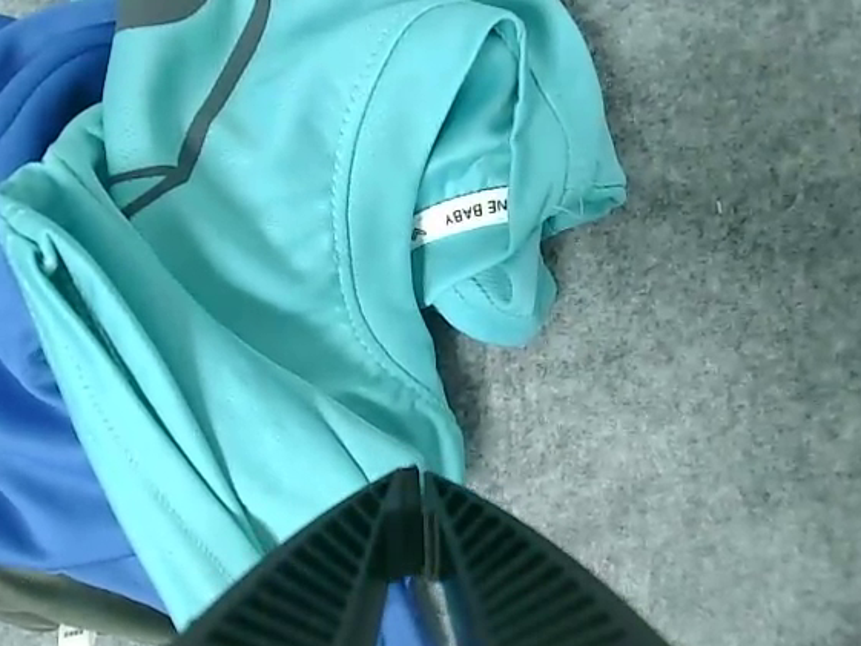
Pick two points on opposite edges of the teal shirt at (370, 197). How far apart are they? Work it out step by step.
Physical size ≈ 15.4 cm
Edge pixels: (53, 366), (595, 79)
Size in the image = √((595 - 53)² + (366 - 79)²) = 613 px
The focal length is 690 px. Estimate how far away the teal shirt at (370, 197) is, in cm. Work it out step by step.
Distance = focal length · physical size / size in the image = 690 · 15.4 / 613 = 17.3 cm
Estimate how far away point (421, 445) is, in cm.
20.4
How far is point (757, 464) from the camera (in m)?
0.224
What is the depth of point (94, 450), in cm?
16.7
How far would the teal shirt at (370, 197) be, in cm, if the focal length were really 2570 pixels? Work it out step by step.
Distance = focal length · physical size / size in the image = 2570 · 15.4 / 613 = 64.6 cm
